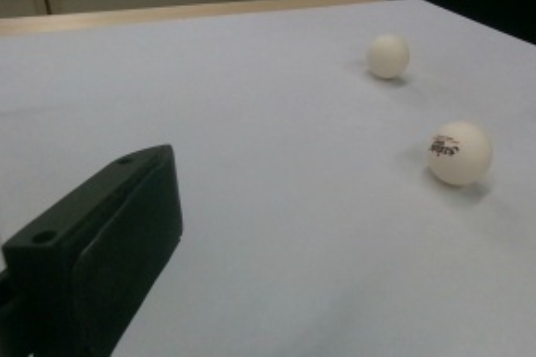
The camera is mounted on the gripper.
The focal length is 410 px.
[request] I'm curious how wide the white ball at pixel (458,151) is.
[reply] About 3.7cm
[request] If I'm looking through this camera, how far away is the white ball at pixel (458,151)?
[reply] About 23.5cm
